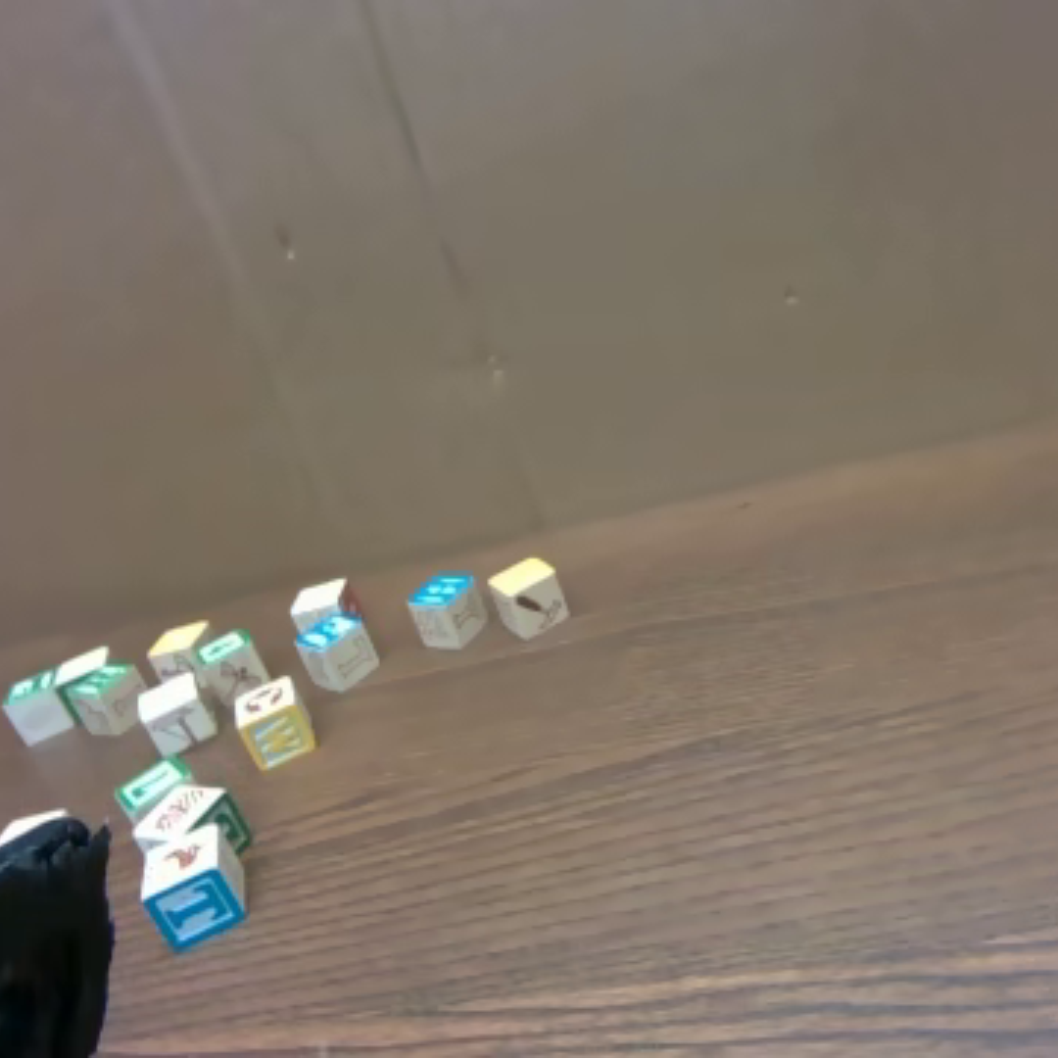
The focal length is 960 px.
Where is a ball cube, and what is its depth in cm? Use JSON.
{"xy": [445, 603], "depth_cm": 52.6}
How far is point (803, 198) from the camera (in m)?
0.550
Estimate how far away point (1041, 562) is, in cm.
45.3
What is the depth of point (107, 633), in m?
0.724
